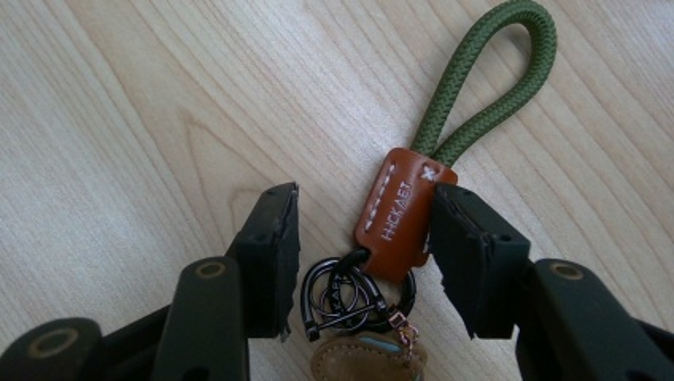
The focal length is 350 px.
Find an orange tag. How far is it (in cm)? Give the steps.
Location: (391, 226)
Opposite edges: (378, 277), (425, 156)
Apparent size = √((425 − 378)² + (277 − 156)²) = 130 px
Real size ≈ 4.1 cm
Distance from the camera = focal length × real size ÷ apparent size = 350 × 4.1 ÷ 130 = 11.0 cm
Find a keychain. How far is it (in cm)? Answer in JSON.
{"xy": [372, 354], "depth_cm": 9.2}
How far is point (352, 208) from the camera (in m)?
0.116
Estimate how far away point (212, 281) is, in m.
0.064
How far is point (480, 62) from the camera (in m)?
0.122
